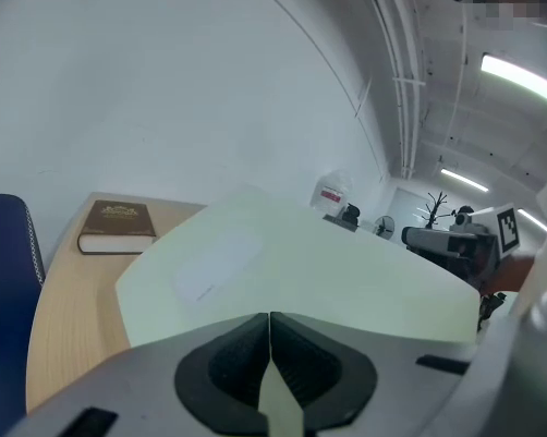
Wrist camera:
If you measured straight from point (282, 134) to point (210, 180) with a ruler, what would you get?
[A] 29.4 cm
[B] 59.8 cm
B
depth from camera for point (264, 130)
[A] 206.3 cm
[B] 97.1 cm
B
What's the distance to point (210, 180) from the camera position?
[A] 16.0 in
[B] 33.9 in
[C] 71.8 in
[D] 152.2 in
B
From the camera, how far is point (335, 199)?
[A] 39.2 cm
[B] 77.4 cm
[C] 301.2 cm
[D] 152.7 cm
D
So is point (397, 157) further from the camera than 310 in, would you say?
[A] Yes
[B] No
B
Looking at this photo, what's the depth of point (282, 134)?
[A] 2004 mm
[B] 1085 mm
B
